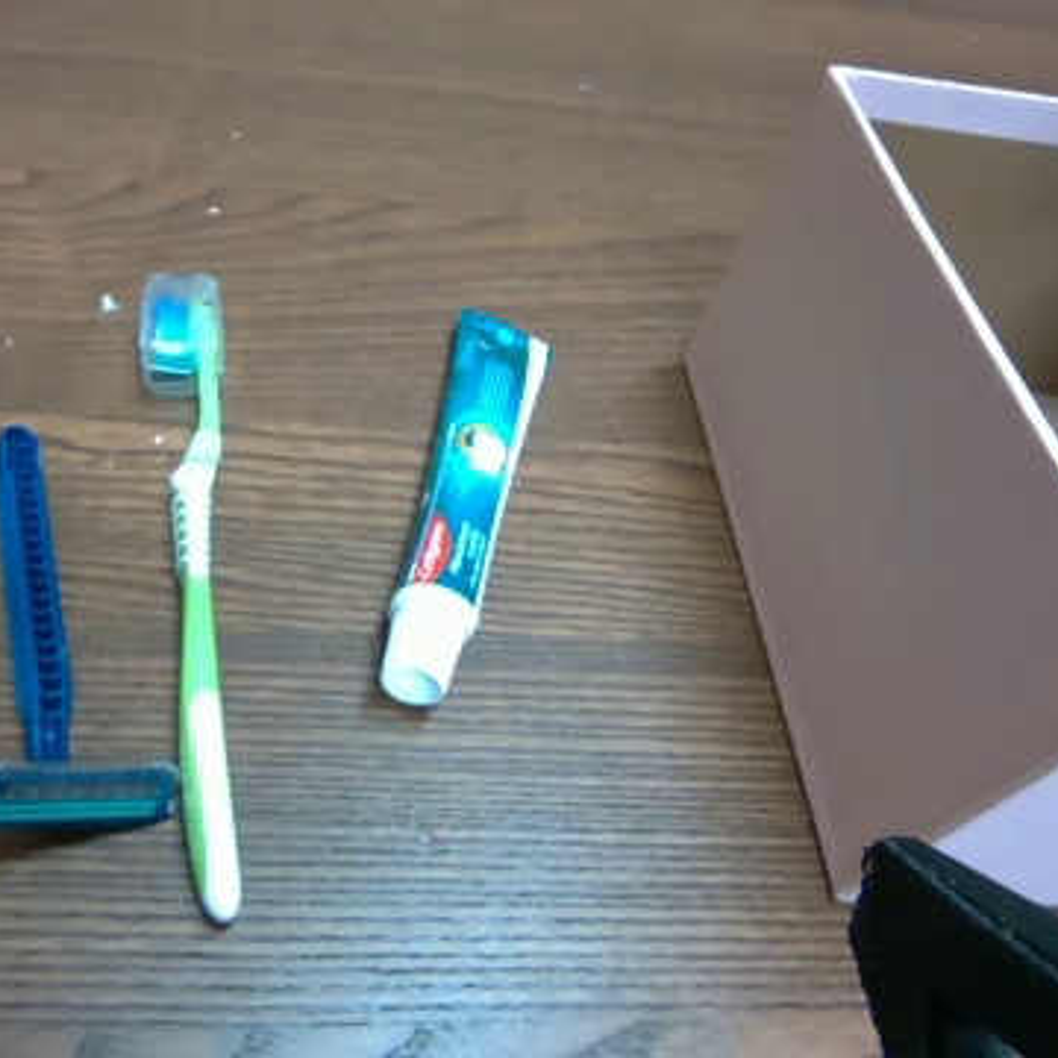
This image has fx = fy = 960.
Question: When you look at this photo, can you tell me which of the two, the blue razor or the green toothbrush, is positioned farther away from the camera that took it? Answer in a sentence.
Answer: My answer is the green toothbrush.

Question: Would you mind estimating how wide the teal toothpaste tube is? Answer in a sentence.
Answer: My estimate is 2.0 cm.

